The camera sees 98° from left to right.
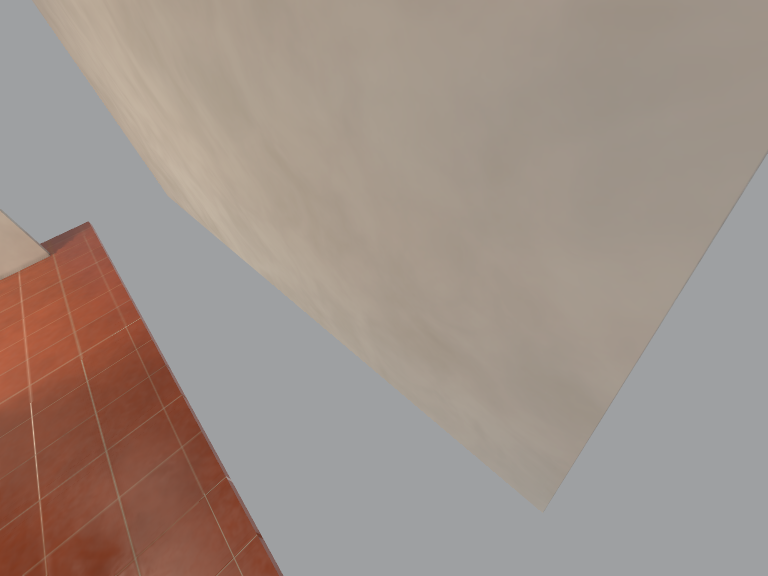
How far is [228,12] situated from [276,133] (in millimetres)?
273

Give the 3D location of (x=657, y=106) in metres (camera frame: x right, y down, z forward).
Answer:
(0.269, -0.178, 0.331)

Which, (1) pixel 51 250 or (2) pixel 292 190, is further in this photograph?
(1) pixel 51 250

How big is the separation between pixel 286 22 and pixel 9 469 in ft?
8.14

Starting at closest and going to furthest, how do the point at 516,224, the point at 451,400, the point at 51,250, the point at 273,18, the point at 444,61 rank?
the point at 444,61
the point at 516,224
the point at 273,18
the point at 451,400
the point at 51,250

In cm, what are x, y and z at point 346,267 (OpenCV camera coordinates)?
(-13.1, -7.2, 117.9)

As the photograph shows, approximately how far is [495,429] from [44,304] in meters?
3.54

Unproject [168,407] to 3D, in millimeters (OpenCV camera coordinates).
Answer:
(-1159, 643, 1814)

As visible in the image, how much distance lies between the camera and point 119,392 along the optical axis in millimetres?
1948

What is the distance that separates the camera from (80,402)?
1.95m

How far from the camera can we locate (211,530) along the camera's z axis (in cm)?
135.8

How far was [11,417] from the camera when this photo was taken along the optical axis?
6.425 feet

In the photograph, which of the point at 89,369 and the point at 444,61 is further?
the point at 89,369

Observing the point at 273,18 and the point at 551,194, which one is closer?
the point at 551,194

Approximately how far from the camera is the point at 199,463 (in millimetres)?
1564

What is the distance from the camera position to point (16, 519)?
153.0cm

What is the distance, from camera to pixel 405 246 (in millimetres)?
819

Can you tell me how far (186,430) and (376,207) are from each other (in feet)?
5.26

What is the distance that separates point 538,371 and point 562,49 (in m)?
0.59

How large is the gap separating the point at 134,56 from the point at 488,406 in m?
2.08

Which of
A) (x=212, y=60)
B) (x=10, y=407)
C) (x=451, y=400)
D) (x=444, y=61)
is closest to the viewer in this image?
(x=444, y=61)

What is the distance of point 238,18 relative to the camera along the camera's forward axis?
76.1 cm

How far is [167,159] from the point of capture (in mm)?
2484
